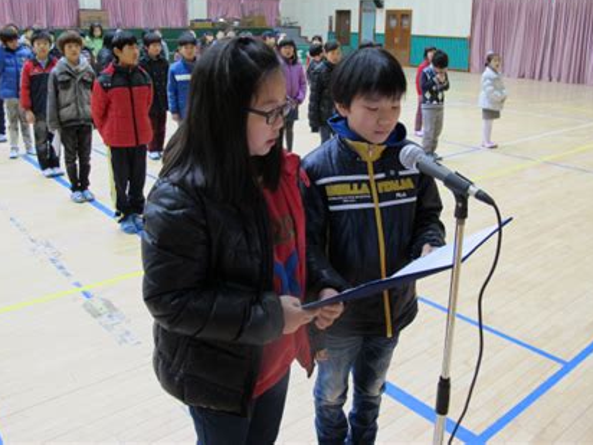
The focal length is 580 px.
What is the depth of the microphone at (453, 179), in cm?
138.5
